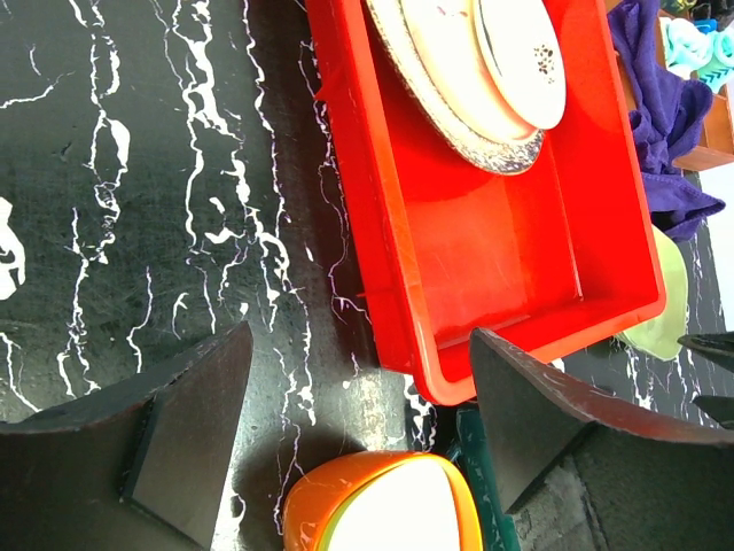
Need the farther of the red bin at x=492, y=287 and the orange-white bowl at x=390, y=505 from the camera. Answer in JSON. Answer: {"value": "red bin"}
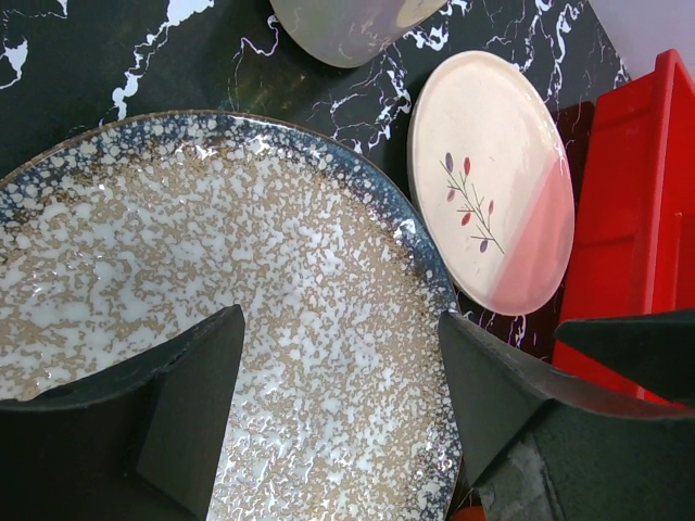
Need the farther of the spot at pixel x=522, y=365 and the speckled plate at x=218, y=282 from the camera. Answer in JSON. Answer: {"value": "speckled plate at x=218, y=282"}
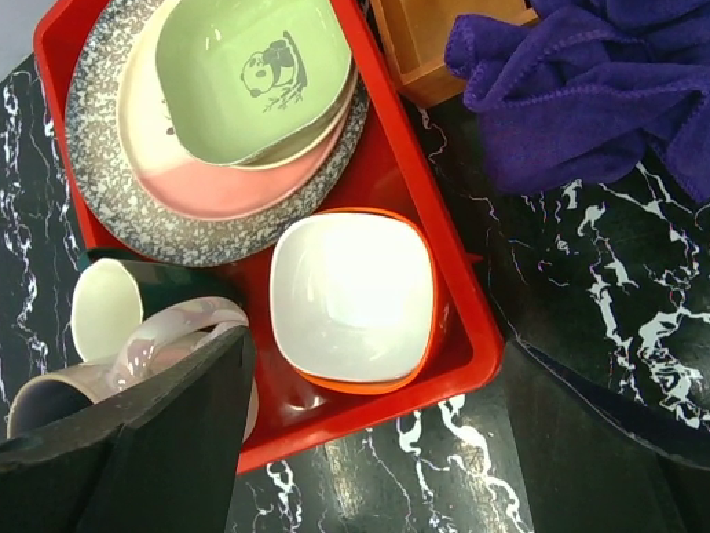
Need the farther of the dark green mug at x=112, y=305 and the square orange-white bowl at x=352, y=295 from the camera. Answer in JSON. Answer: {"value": "dark green mug"}
